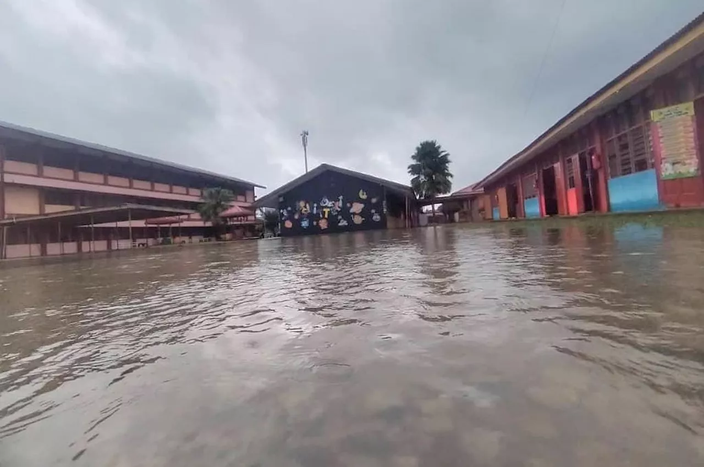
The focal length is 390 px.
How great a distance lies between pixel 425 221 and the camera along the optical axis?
40188 mm

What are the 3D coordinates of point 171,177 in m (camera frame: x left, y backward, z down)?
(14.37, -31.20, -4.43)

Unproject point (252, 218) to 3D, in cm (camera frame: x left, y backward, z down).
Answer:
(979, -3859, -147)

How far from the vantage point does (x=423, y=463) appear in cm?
89

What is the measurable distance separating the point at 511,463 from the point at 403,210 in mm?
30636

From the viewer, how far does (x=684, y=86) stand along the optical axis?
7.76 metres

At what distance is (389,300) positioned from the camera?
2545 mm

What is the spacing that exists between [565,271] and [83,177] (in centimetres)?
2705

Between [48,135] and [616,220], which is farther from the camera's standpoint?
[48,135]

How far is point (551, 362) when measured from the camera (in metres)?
1.32

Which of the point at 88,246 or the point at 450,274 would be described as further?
the point at 88,246

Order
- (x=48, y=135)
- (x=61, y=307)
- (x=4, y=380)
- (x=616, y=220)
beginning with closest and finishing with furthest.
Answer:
(x=4, y=380) → (x=61, y=307) → (x=616, y=220) → (x=48, y=135)

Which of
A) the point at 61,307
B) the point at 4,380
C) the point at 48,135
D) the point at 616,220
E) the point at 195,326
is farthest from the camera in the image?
the point at 48,135

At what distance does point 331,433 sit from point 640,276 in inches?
92.9

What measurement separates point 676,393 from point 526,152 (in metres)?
16.0

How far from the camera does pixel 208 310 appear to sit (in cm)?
267

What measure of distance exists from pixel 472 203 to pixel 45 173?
31347mm

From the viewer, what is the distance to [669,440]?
87 centimetres

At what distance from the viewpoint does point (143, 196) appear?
90.6 feet

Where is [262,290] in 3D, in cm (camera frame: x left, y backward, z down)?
(78, -338, 49)

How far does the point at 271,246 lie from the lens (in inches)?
479

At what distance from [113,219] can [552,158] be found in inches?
831
